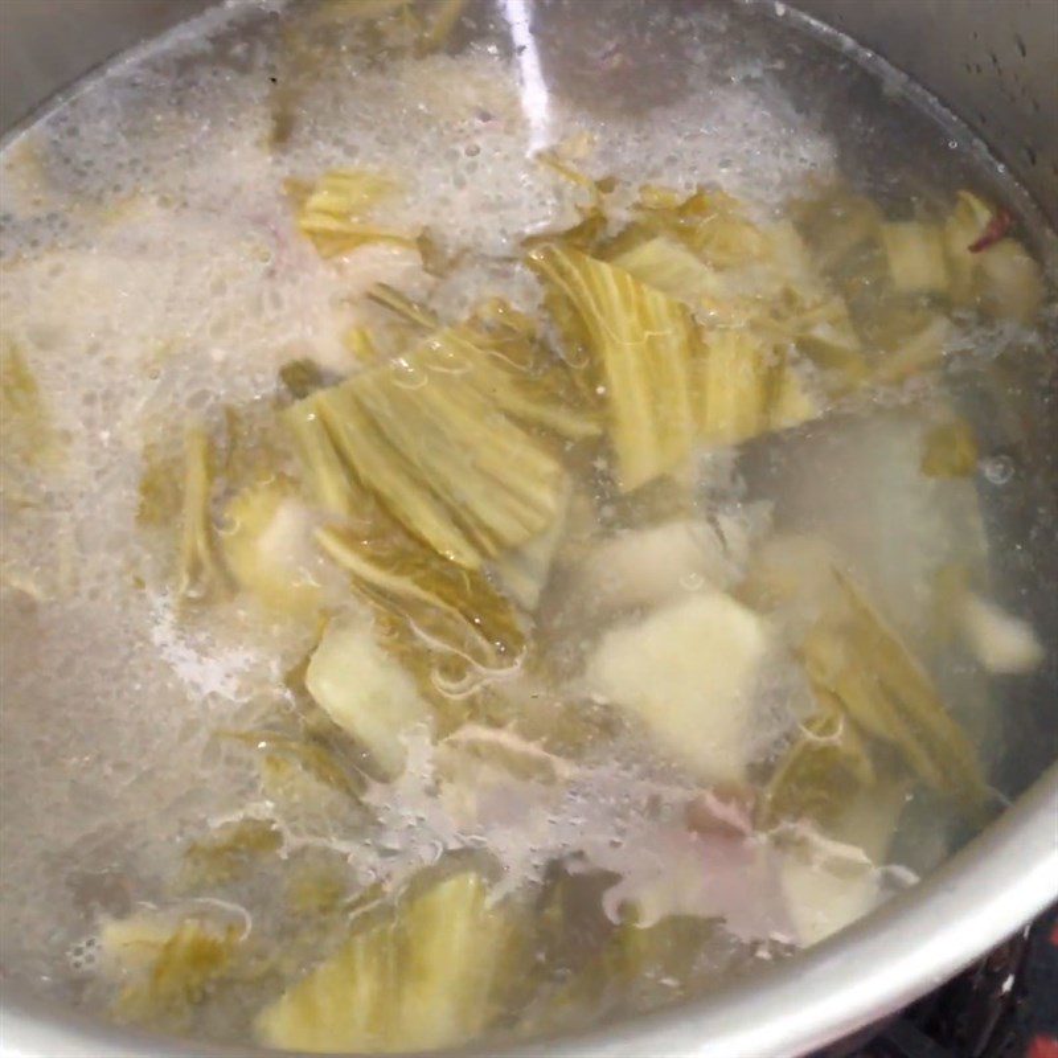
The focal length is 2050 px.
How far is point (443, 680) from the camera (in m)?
0.399
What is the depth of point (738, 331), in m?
0.429
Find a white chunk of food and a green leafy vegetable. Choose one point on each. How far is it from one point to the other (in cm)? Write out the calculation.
White chunk of food: at (688, 680), depth ≈ 39.6 cm
Green leafy vegetable: at (434, 450), depth ≈ 42.1 cm
Gap in the image plane ≈ 6.8 cm
Depth gap = 42.1 - 39.6 = 2.5 cm
Straight-line distance = sqrt(gap in the image plane^2 + depth gap^2) = sqrt(6.8^2 + 2.5^2) = 7.2 cm
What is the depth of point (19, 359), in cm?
44.1
